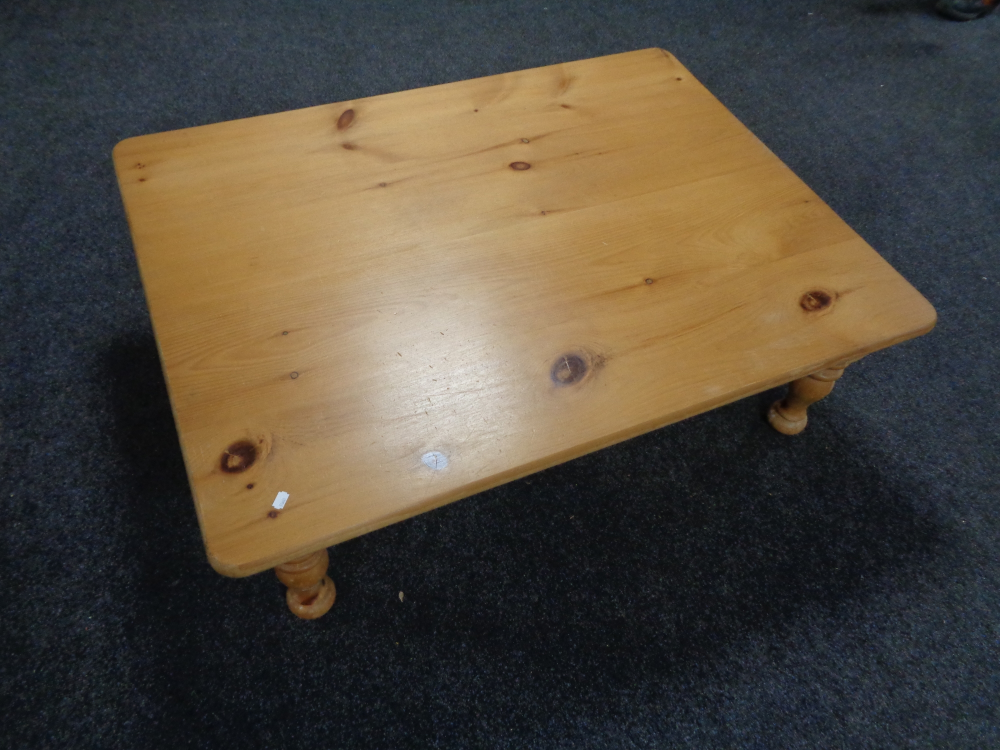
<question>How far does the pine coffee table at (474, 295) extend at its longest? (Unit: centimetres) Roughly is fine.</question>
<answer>108 centimetres.</answer>
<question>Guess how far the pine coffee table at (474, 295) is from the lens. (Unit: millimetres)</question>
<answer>1330 millimetres.</answer>
